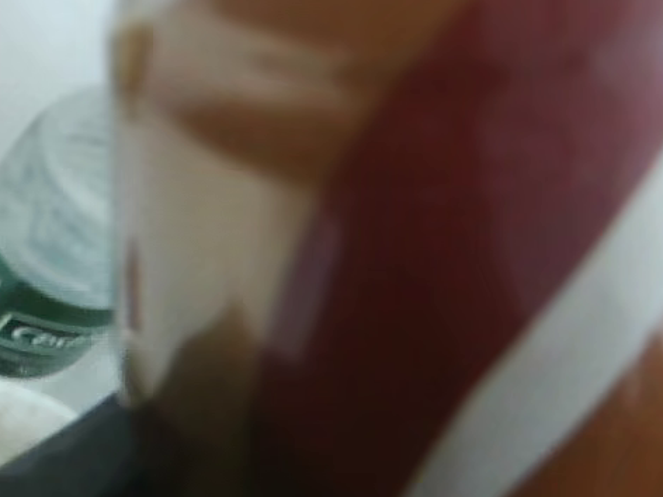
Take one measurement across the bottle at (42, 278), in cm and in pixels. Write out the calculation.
Actual size ≈ 8.4 cm
Edge pixels: (42, 114), (42, 375)
Size in pixels = 375 - 114 = 261 px
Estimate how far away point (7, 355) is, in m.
0.212
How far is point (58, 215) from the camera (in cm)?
19.5
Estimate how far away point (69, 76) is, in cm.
33.7
